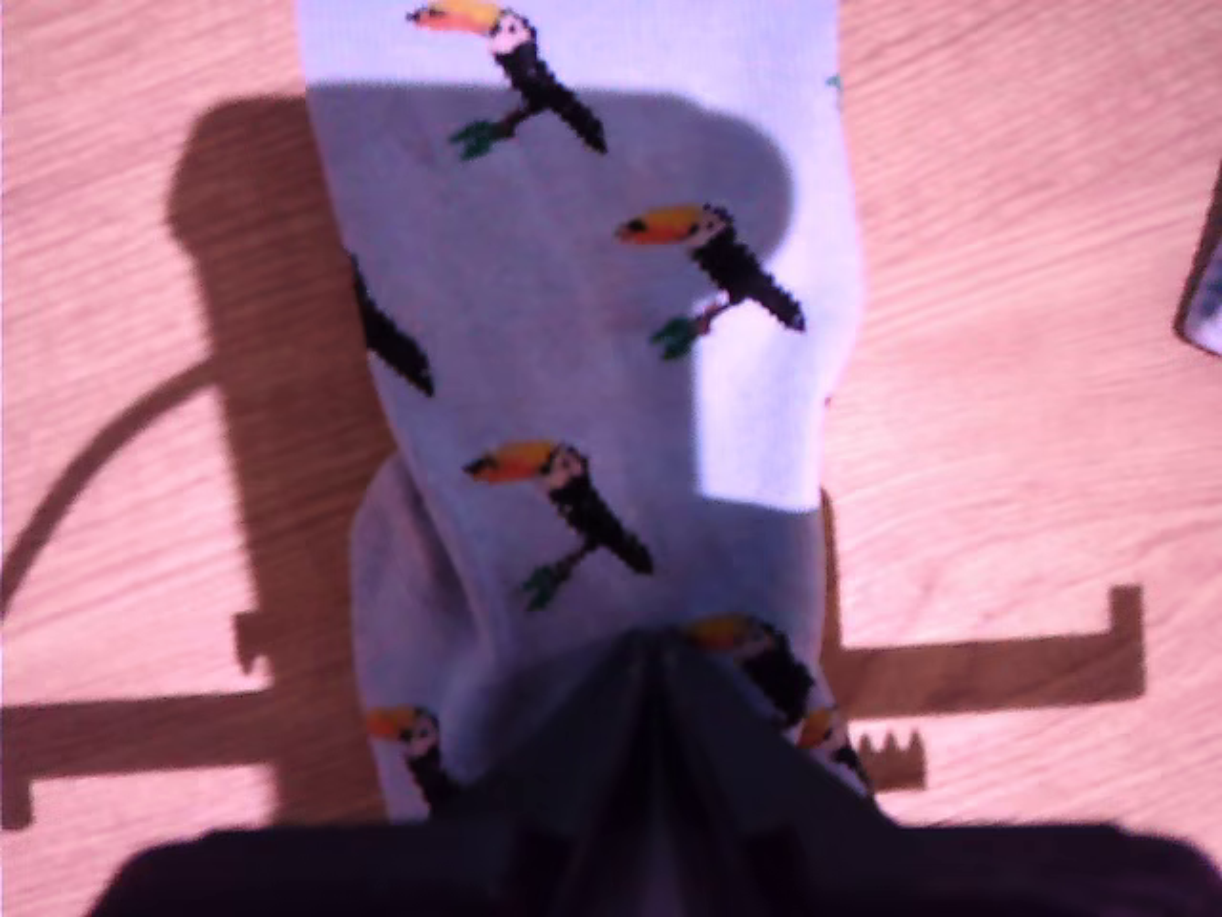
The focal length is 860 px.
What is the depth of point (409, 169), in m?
0.127
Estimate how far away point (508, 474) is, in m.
0.128
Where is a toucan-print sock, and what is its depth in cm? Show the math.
Pixel: (592, 199)
Opposite edges: (385, 407), (837, 377)
Span in the image = √((837 - 385)² + (407 - 377)²) = 453 px
Actual span ≈ 6.8 cm
Depth = focal length × actual span / span in the image = 860 × 6.8 / 453 = 12.9 cm
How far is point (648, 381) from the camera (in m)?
0.128
